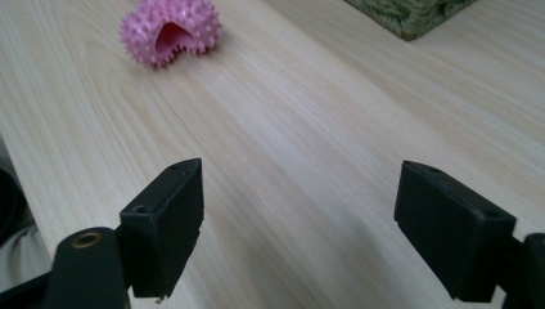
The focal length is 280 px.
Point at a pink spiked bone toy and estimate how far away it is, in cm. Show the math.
Position in the image: (171, 26)
Endpoints: (120, 32), (219, 32)
Span in the image = 219 - 120 = 99 px
True span ≈ 5.5 cm
Depth = focal length * true span / span in the image = 280 * 5.5 / 99 = 15.6 cm
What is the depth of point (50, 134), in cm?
15.8
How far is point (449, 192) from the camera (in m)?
0.07
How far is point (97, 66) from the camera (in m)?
0.18
